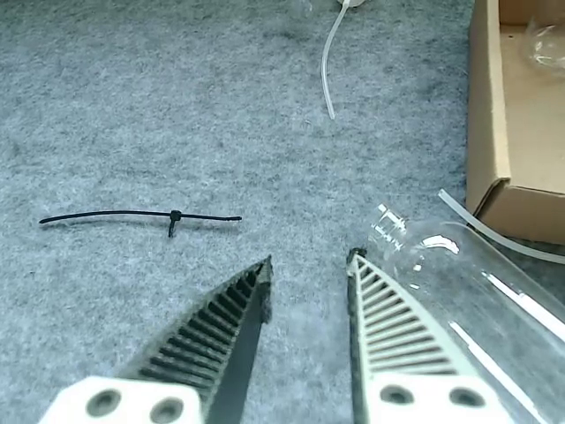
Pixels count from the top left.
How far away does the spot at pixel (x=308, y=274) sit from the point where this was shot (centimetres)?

Roughly 18.4 centimetres from the viewpoint.

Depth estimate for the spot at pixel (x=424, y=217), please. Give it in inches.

Close to 7.5 inches.

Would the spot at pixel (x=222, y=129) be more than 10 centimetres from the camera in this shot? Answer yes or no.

yes

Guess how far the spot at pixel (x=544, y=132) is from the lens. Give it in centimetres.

Maybe 20.4 centimetres.

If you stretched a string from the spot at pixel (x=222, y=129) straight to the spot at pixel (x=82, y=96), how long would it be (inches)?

Close to 4.0 inches.

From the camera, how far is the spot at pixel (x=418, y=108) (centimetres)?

22.3 centimetres from the camera.

